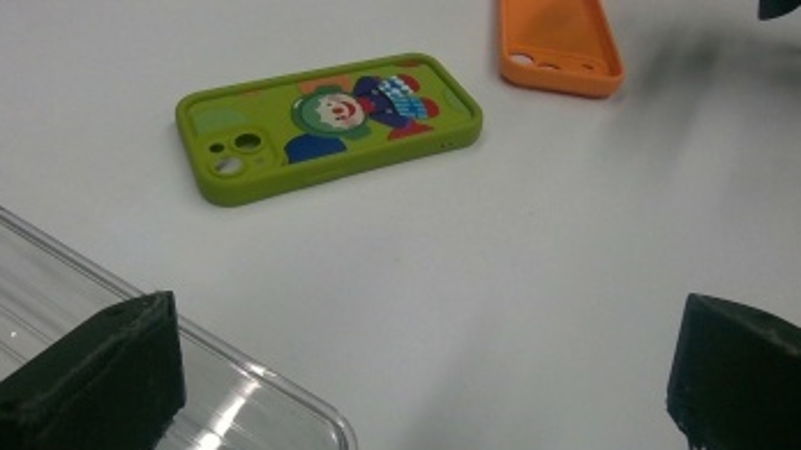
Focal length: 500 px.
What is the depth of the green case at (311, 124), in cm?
26.5
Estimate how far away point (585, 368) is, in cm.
19.1
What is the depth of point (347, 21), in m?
0.336
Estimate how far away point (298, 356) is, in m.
0.185
